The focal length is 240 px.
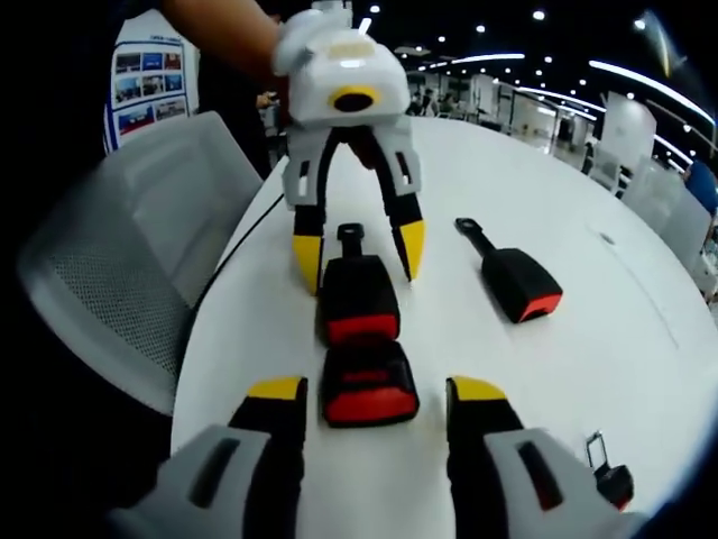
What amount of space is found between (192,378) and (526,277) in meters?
0.274

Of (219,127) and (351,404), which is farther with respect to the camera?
(219,127)

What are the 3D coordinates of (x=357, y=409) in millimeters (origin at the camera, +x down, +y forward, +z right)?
(66, 103, -6)

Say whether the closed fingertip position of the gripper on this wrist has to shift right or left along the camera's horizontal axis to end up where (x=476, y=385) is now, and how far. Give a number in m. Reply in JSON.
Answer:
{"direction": "right", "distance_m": 0.043}

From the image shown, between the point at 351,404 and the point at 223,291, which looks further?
the point at 223,291

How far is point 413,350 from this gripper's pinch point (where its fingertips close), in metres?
0.040

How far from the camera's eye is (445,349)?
0.152 meters

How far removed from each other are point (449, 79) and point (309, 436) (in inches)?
265.51

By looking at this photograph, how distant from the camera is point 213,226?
280mm

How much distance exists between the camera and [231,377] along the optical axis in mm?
136

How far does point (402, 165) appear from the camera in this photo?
16.5 cm

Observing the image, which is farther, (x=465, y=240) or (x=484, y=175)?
(x=484, y=175)

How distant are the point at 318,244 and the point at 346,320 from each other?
65 mm

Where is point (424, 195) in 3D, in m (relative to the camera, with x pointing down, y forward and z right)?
(-0.116, 0.331, 0.083)

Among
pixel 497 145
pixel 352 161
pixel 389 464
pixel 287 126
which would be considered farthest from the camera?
pixel 497 145

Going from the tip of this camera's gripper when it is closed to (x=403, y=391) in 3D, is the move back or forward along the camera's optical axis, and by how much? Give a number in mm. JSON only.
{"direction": "back", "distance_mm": 19}

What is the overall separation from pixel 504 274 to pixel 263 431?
19.2cm

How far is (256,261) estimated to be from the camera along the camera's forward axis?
22.9cm

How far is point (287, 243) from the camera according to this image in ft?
0.819

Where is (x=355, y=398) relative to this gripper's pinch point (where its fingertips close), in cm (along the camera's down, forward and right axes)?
(-0.2, -2.2, -1.1)

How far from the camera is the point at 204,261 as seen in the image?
0.243 m

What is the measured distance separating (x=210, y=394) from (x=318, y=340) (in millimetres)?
93

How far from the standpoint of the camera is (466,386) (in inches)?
3.52

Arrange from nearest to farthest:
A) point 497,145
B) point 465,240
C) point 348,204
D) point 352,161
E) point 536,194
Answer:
1. point 465,240
2. point 348,204
3. point 536,194
4. point 352,161
5. point 497,145

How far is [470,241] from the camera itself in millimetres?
244

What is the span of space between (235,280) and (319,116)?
0.556 feet

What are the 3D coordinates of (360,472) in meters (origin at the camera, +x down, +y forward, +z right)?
(0.108, 0.096, -0.004)
